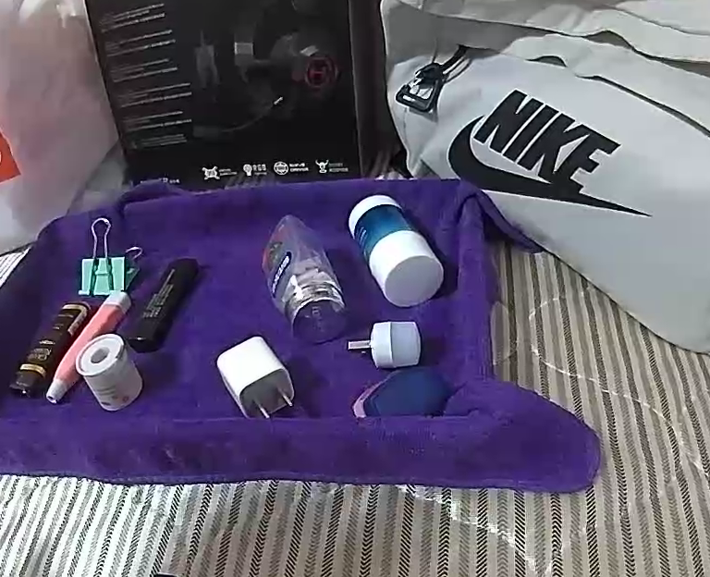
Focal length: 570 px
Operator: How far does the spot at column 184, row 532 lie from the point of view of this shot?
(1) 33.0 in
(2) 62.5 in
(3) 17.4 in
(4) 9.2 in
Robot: (4)
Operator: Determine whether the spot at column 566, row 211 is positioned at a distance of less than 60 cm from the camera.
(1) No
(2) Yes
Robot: (2)
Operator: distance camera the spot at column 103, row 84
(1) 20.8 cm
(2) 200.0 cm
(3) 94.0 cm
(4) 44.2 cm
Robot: (4)
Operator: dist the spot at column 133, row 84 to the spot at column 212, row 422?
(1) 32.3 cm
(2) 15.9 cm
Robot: (1)
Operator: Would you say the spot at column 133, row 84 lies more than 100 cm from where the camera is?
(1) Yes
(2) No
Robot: (2)
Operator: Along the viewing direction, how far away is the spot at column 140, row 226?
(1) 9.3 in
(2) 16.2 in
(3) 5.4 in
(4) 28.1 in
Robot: (2)
